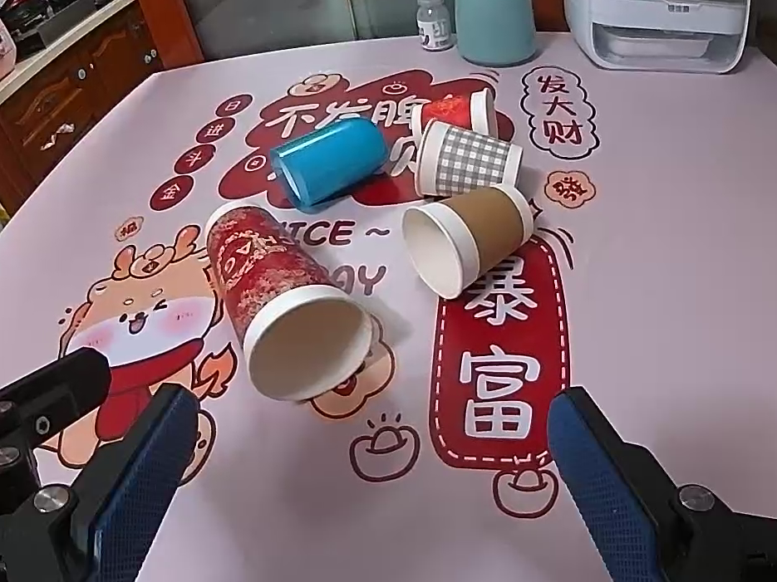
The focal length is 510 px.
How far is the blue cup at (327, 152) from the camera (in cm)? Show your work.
Physical size ≈ 6.8 cm
Opposite edges: (316, 130), (346, 192)
Size in pixels = √((346 - 316)² + (192 - 130)²) = 69 px
Distance from the camera = focal length · physical size / size in pixels = 510 · 6.8 / 69 = 50.3 cm
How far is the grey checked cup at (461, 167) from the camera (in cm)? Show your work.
Physical size ≈ 8.7 cm
Opposite edges: (415, 155), (514, 181)
Size in pixels = √((514 - 415)² + (181 - 155)²) = 102 px
Distance from the camera = focal length · physical size / size in pixels = 510 · 8.7 / 102 = 43.5 cm
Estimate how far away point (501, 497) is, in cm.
27.7
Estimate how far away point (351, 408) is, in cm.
34.0
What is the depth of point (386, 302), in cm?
40.1
